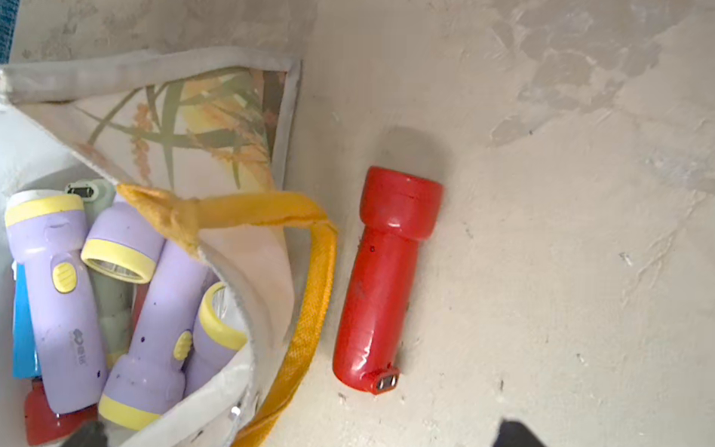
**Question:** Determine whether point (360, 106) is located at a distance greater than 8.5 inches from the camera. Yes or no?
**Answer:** yes

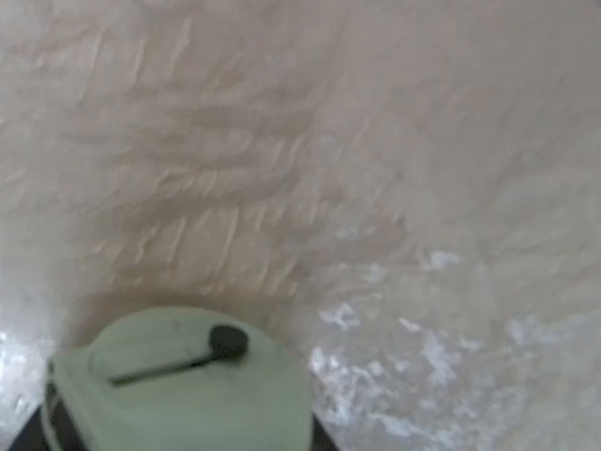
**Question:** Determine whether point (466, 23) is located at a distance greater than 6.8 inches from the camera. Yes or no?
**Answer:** no

